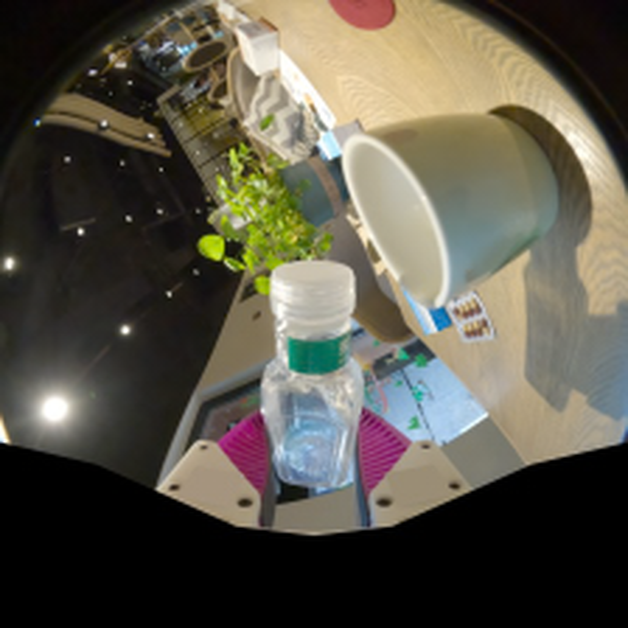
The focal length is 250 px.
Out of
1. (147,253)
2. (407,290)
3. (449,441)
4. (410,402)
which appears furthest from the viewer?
(147,253)

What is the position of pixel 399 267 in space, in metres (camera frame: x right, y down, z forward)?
(0.047, -0.025, 0.129)

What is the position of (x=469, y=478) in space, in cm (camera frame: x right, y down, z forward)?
(46.9, 49.9, 48.7)

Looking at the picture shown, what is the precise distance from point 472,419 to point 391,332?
60.9 centimetres

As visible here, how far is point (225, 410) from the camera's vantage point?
1753 mm

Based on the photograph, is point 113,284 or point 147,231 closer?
point 113,284

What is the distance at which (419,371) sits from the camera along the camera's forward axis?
3.992 ft

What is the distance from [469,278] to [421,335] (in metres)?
0.46

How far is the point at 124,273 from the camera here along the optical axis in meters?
2.48

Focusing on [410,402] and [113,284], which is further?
[113,284]

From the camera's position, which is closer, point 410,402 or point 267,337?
point 410,402

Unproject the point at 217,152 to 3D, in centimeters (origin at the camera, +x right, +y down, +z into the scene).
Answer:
(-237.9, -392.5, 468.4)

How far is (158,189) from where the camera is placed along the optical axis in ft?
12.13

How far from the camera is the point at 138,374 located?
7.069 ft

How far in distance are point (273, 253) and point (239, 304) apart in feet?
11.52

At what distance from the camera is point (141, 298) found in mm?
2678

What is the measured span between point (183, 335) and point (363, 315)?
2.86 meters

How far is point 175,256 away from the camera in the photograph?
3.78 metres

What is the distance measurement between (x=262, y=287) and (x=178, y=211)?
515.9cm

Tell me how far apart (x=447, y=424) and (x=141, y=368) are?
2.90 metres

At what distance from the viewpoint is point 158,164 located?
12.189ft

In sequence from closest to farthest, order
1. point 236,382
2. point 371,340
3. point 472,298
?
point 472,298 → point 371,340 → point 236,382

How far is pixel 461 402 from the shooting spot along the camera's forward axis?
0.91 meters
